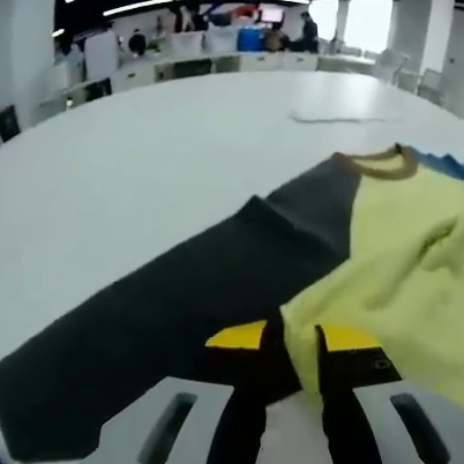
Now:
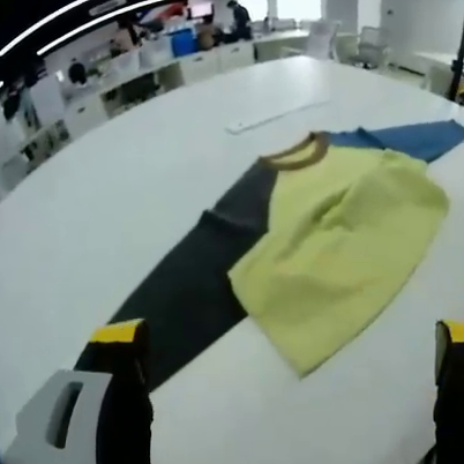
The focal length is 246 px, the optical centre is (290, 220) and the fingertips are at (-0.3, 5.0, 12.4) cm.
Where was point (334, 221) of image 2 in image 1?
[440, 258]
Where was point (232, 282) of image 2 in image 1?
[288, 325]
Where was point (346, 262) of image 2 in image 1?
[454, 322]
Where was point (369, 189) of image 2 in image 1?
out of view
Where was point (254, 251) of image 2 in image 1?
[328, 280]
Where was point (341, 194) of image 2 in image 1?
[449, 225]
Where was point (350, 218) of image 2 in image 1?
[458, 259]
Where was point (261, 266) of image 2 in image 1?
[342, 307]
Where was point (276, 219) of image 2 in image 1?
[359, 237]
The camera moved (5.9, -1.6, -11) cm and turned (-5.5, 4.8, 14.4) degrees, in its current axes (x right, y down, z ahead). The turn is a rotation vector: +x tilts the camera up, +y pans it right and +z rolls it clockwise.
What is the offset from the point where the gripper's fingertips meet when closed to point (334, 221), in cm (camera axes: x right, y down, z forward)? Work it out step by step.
Same point in image 1: (440, 258)
Lens distortion: too large to triangulate
Estimated depth ≈ 29.2 cm
Right of the camera = (x − centre x) × depth / focal length = (334 − 290) × 29.2 / 246 = 5.2 cm
Down from the camera = (y − centre y) × depth / focal length = (221 − 220) × 29.2 / 246 = 0.1 cm
From the fingertips = (right, down, depth) − fingertips = (5.2, 0.1, 29.2) − (-0.3, 5.0, 12.4) = (5.5, -4.9, 16.8) cm
Would the fingertips close on that exact spot? no
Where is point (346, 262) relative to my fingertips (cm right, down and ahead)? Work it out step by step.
Same point in image 1: (454, 322)
Lens distortion: too large to triangulate
Estimated depth ≈ 26.2 cm
Right of the camera ≈ 6.2 cm
Down from the camera ≈ 4.7 cm
From the fingertips = (right, down, depth) − fingertips = (6.2, 4.7, 26.2) − (-0.3, 5.0, 12.4) = (6.5, -0.3, 13.8) cm
Would the fingertips close on that exact spot? no
